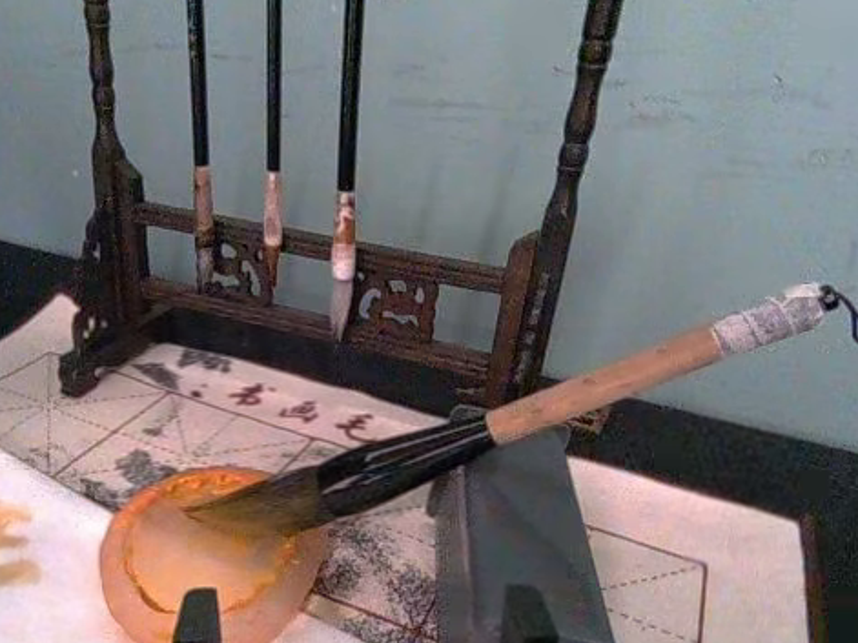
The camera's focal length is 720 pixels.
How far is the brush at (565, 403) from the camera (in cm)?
26.3
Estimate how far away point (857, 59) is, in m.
0.335
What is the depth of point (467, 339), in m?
0.494
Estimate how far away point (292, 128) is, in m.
0.485
